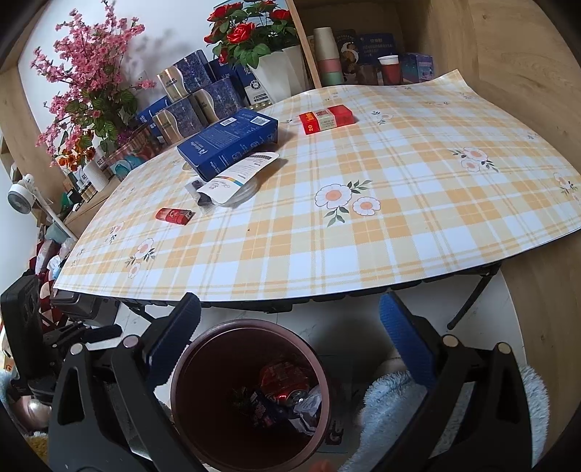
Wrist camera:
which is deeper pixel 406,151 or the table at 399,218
Pixel 406,151, by depth.
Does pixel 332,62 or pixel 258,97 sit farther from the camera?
Pixel 258,97.
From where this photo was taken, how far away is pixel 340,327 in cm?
That's 59.8 cm.
